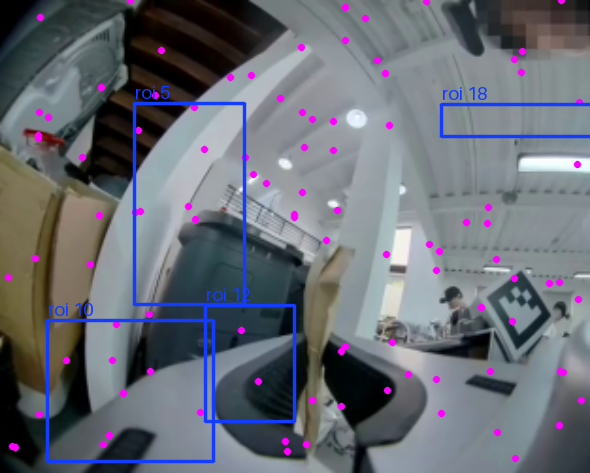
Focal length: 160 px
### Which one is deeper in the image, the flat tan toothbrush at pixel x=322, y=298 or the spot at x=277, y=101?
The spot at x=277, y=101.

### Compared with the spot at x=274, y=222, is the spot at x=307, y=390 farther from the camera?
Nope.

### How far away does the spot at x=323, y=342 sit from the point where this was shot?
Approx. 9 cm.

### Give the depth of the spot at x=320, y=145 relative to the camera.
Approx. 485 cm.

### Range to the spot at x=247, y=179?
Approx. 591 cm.

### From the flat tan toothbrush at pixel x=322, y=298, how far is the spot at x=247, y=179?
Approx. 645 cm.

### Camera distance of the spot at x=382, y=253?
Approx. 70 cm.

